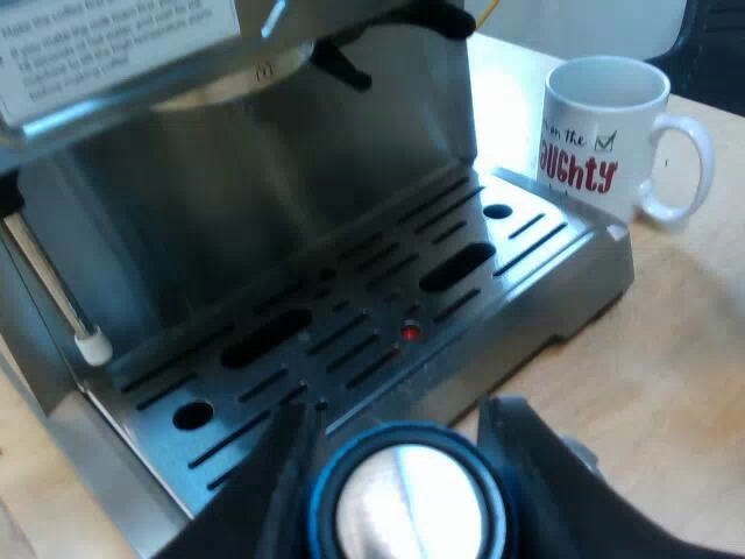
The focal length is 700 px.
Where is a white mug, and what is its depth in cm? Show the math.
Location: (607, 121)
Edges: (542, 131), (712, 149)
Span in pixels = √((712 − 542)² + (149 − 131)²) = 171 px
Real span ≈ 10.8 cm
Depth = focal length × real span / span in pixels = 700 × 10.8 / 171 = 44.2 cm
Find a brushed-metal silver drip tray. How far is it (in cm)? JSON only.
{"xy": [412, 309], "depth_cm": 38.2}
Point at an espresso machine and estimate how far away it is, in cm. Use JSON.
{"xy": [254, 230], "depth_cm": 38.6}
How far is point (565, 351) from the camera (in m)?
0.425
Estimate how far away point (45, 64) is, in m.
0.169
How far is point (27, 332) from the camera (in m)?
0.319
